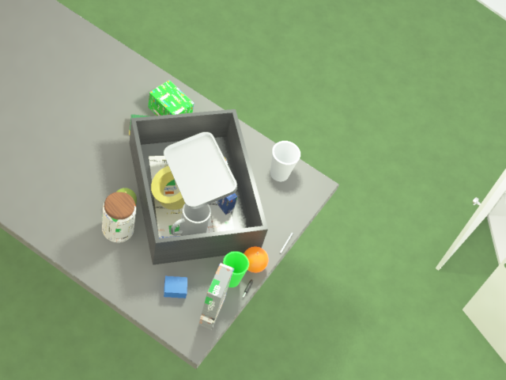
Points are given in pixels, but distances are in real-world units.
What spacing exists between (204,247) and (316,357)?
80.4 cm

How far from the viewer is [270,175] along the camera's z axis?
2.596 metres

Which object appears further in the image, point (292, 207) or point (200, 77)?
point (200, 77)

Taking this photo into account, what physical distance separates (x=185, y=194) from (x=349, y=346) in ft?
3.130

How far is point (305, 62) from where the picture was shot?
3.668 metres

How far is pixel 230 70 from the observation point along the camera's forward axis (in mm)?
3578

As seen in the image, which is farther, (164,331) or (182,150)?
(182,150)

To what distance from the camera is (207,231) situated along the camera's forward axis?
8.063 feet

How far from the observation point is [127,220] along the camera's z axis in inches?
90.94

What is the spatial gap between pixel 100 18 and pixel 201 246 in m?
1.594

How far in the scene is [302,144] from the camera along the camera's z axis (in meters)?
3.436

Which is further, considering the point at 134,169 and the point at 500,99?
the point at 500,99

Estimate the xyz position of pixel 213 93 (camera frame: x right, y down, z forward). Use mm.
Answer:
(-157, -377, 3500)

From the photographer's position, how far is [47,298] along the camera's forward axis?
2925 mm

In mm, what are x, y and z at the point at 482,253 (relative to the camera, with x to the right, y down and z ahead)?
(849, 235, 3297)

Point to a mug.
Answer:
(194, 216)

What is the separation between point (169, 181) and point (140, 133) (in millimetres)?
165

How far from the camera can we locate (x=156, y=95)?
102.20 inches
